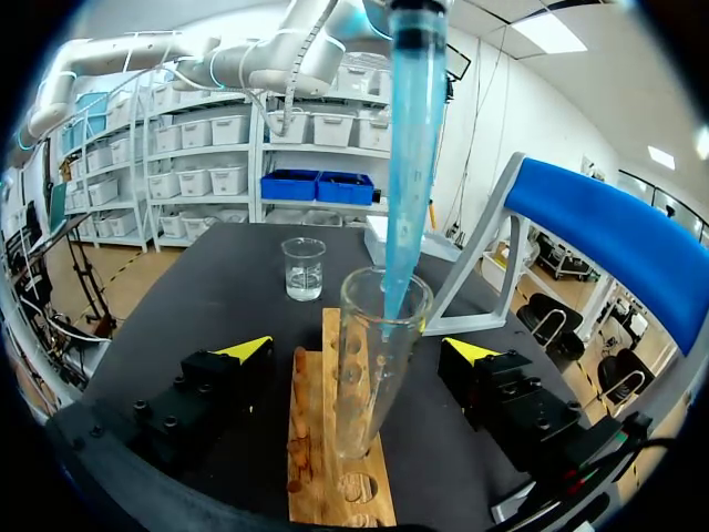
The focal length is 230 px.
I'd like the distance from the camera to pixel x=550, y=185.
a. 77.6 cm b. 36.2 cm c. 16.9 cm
c. 16.9 cm
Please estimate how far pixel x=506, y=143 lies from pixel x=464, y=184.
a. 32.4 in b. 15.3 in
a. 32.4 in
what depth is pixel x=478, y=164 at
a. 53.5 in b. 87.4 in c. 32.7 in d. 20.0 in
b. 87.4 in
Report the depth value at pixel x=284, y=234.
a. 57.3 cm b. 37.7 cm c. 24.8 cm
a. 57.3 cm
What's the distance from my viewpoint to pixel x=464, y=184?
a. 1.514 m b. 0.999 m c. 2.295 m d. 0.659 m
c. 2.295 m
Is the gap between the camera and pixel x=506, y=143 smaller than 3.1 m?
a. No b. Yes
b. Yes
